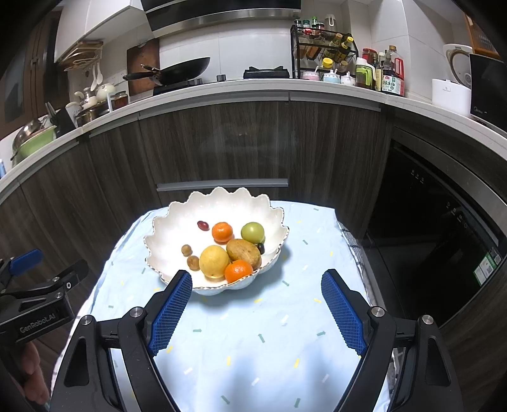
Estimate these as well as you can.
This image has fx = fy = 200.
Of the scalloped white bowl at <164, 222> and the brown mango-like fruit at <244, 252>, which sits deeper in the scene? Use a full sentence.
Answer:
Of the scalloped white bowl at <164, 222> and the brown mango-like fruit at <244, 252>, the one sitting further away is the scalloped white bowl.
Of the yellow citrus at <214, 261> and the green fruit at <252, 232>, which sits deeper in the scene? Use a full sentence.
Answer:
Of the yellow citrus at <214, 261> and the green fruit at <252, 232>, the one sitting further away is the green fruit.
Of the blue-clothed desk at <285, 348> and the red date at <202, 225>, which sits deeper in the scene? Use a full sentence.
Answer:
Of the blue-clothed desk at <285, 348> and the red date at <202, 225>, the one sitting further away is the red date.
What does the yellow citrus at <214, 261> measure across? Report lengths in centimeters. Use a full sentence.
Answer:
Measured across, the yellow citrus at <214, 261> comes to 4.9 cm.
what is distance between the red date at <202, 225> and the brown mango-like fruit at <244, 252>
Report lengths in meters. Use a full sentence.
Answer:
The distance separating the red date at <202, 225> and the brown mango-like fruit at <244, 252> is roughly 0.147 m.
